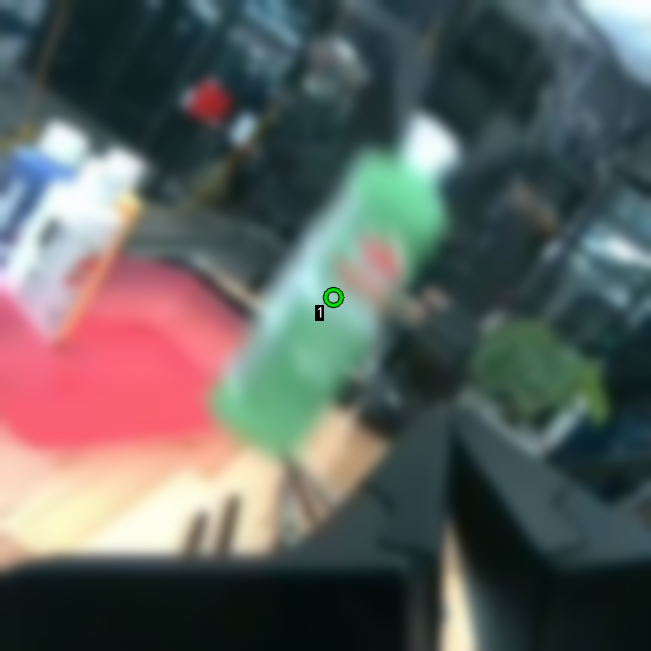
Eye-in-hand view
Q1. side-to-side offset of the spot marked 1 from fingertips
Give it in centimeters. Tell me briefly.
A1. It's 4.0 centimetres left.

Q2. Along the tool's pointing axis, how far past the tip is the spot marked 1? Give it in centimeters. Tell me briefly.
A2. Still 14.8 centimetres.

